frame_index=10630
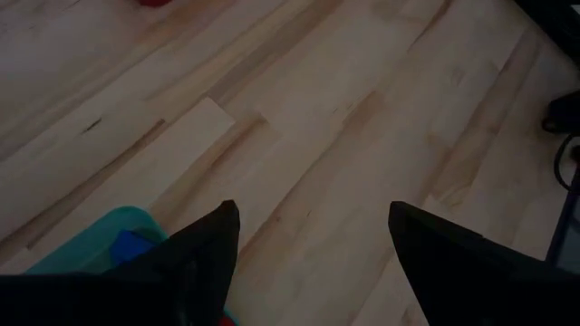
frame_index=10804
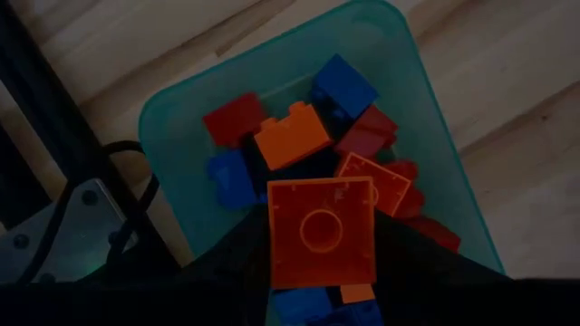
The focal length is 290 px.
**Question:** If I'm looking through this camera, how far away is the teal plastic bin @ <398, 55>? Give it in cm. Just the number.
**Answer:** 15.0

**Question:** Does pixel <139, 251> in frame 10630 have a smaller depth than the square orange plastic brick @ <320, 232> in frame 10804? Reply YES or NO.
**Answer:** NO

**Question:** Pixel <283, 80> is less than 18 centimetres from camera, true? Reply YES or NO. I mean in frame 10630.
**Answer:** NO

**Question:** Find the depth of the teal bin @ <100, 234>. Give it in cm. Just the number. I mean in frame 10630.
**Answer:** 21.4

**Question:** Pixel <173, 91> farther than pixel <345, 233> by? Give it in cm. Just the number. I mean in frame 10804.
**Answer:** 4.1

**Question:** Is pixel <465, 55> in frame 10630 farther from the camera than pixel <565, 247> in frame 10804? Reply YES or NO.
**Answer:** YES

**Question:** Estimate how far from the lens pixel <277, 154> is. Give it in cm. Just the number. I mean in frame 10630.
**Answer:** 32.3

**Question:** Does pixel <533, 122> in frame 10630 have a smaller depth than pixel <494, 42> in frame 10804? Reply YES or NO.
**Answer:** NO

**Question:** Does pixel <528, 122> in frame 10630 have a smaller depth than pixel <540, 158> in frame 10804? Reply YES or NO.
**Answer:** NO

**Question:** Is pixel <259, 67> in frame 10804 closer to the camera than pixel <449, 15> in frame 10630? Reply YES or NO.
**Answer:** YES

